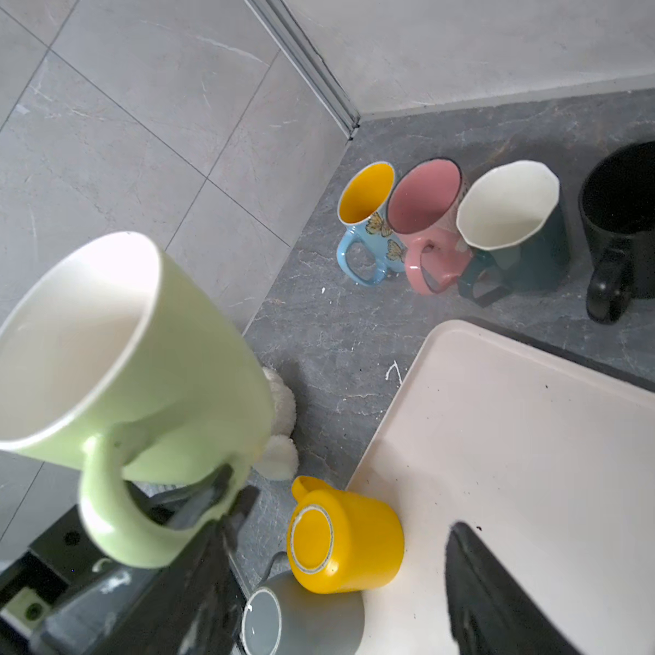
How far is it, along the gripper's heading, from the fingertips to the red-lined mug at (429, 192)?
Around 370 mm
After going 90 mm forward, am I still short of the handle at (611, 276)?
Yes
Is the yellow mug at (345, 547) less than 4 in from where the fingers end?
No
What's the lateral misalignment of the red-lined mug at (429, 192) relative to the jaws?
111 mm right
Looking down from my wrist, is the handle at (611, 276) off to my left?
No
